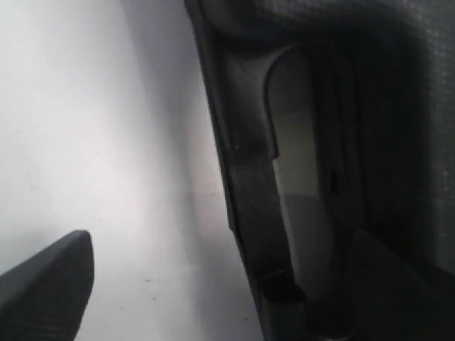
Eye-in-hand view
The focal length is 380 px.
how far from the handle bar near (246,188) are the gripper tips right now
2.8 cm
